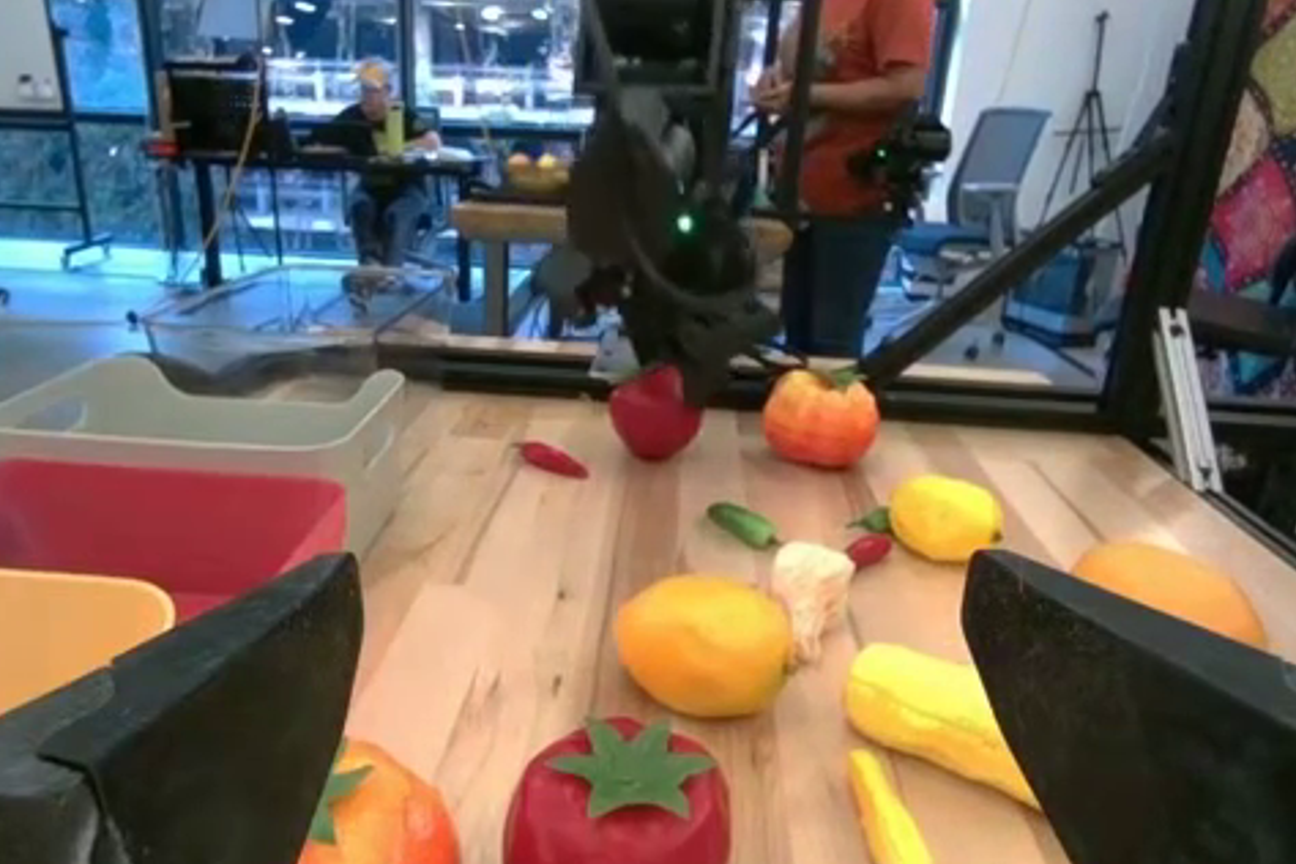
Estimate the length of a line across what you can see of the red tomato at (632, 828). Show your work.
Physical span ≈ 6.2 cm
Opposite edges: (507, 828), (728, 828)
Span in pixels = 728 - 507 = 221 px
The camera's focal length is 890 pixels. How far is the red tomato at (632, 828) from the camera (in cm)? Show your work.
Distance = focal length · physical span / span in pixels = 890 · 6.2 / 221 = 25.0 cm
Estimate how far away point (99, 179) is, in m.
4.361
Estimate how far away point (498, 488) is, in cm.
58.4
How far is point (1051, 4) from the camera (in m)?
3.780
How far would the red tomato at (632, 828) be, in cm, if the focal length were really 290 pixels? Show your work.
Distance = focal length · physical span / span in pixels = 290 · 6.2 / 221 = 8.1 cm
